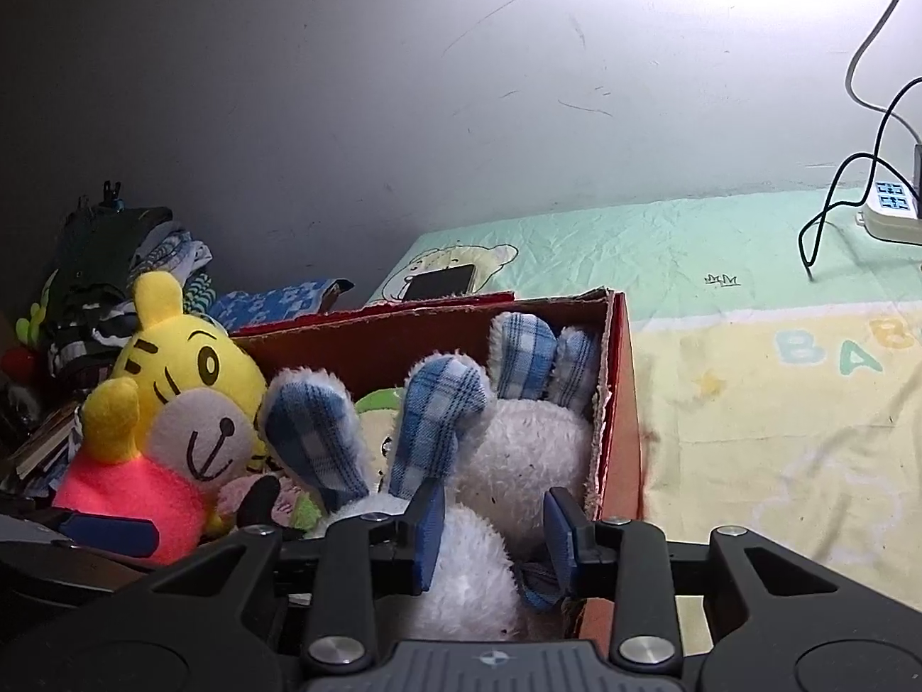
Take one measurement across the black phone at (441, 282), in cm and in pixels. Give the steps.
Actual size ≈ 7.3 cm
Edges: (407, 288), (473, 278)
Apparent size = sqrt((473 - 407)^2 + (288 - 278)^2) = 67 px
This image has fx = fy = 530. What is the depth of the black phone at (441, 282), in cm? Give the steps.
Depth = focal length * actual size / apparent size = 530 * 7.3 / 67 = 57.7 cm
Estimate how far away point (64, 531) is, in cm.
15.3
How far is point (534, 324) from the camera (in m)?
0.244
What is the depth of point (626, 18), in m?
0.480
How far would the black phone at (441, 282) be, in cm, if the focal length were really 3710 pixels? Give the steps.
Depth = focal length * actual size / apparent size = 3710 * 7.3 / 67 = 404.2 cm
